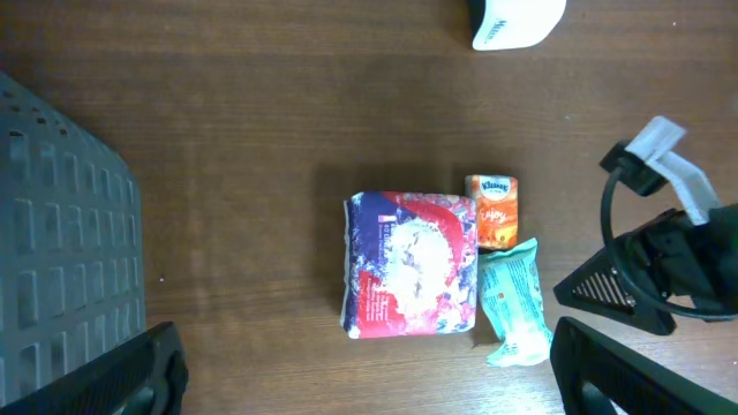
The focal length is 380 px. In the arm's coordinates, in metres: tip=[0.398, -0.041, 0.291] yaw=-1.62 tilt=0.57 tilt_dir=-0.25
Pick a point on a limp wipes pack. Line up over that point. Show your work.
Limp wipes pack: pixel (511, 297)
Where the gripper would land: (332, 270)
Offset right in the image ≈ 0.176 m
Offset up in the image ≈ -0.025 m
Image right, in the arm's axes = (cos(yaw), sin(yaw)) = (cos(-1.62), sin(-1.62)) = (-0.049, -0.999)
Image up, in the arm's axes = (-sin(yaw), cos(yaw)) = (0.999, -0.049)
Move = offset right · image right + offset up · image up = 0.176 · (-0.049, -0.999) + (-0.025) · (0.999, -0.049) = (-0.034, -0.175) m
New position = tip + move = (0.398, -0.041) + (-0.034, -0.175) = (0.364, -0.216) m
Length of the move = √((-0.034)² + (-0.175)²) = 0.178 m
Lined up to begin with (within 0.02 m)? 0.178 ≥ 0.02, so no
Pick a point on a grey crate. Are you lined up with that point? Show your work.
Grey crate: pixel (73, 311)
Where the gripper would land: (332, 270)
Offset right in the image ≈ -0.163 m
Offset up in the image ≈ -0.017 m
Image right, in the arm's axes = (cos(yaw), sin(yaw)) = (cos(-1.62), sin(-1.62)) = (-0.049, -0.999)
Image up, in the arm's axes = (-sin(yaw), cos(yaw)) = (0.999, -0.049)
Move = offset right · image right + offset up · image up = -0.163 · (-0.049, -0.999) + (-0.017) · (0.999, -0.049) = (-0.009, 0.164) m
New position = tip + move = (0.398, -0.041) + (-0.009, 0.164) = (0.389, 0.123) m
Length of the move = √((-0.009)² + 0.164²) = 0.164 m
Lined up (within 0.02 m)? 0.164 ≥ 0.02, so no
